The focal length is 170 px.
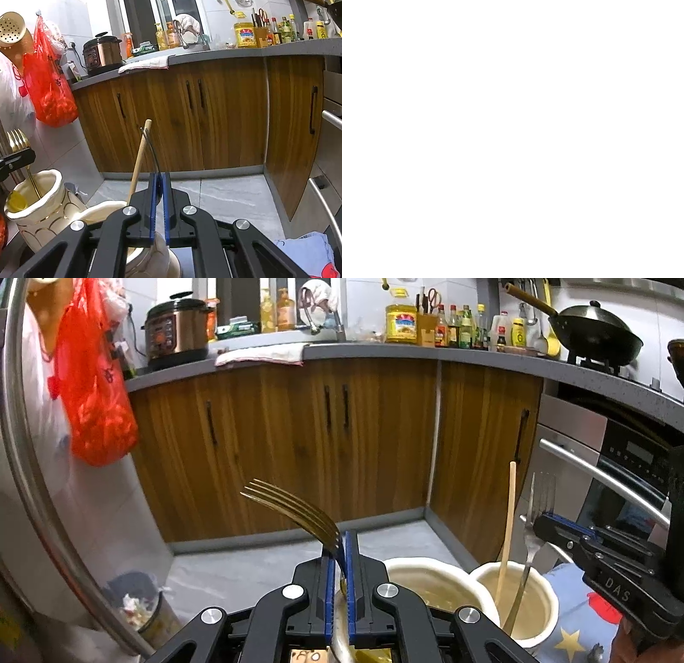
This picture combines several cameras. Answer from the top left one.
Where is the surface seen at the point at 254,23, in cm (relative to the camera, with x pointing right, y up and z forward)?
(64.1, 84.3, 90.8)

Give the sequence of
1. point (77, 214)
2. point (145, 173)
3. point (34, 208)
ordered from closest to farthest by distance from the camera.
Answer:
point (34, 208), point (77, 214), point (145, 173)

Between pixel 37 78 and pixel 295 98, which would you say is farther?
pixel 37 78

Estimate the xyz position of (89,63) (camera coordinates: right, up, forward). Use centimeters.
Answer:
(-53.4, 50.0, 92.7)

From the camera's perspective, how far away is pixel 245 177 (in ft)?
3.37

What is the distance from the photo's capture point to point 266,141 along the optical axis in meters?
0.89

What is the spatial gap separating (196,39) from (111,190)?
1289 mm

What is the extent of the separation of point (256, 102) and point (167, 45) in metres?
0.90

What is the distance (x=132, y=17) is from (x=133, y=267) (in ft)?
5.88

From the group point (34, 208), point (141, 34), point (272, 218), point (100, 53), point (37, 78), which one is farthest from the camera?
point (141, 34)

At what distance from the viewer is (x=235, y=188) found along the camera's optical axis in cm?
96.5

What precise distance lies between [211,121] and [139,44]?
105.7cm

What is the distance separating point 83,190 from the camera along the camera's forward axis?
1019 mm

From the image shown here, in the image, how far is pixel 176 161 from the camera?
3.468ft

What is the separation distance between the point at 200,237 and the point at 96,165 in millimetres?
1285

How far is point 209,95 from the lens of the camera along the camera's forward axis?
0.84 meters

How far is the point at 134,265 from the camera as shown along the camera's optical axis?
0.10m

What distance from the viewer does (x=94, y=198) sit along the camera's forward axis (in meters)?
1.07

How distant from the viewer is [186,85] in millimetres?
841

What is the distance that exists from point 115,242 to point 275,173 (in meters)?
0.94

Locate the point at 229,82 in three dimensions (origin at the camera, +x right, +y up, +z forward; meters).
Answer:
(0.307, 0.290, 0.796)

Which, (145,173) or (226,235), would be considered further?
(145,173)

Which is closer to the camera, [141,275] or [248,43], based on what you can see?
[141,275]
